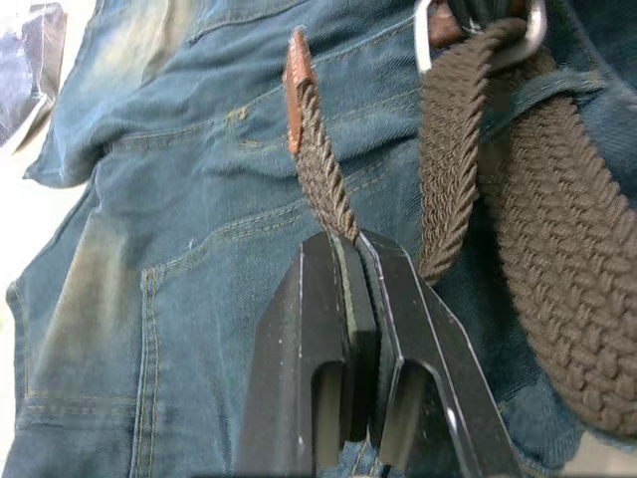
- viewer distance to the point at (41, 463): 0.204 m
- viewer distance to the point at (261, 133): 0.236 m
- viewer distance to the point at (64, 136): 0.398 m
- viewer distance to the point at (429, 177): 0.124 m
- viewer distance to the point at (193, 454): 0.193 m
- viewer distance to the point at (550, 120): 0.122 m
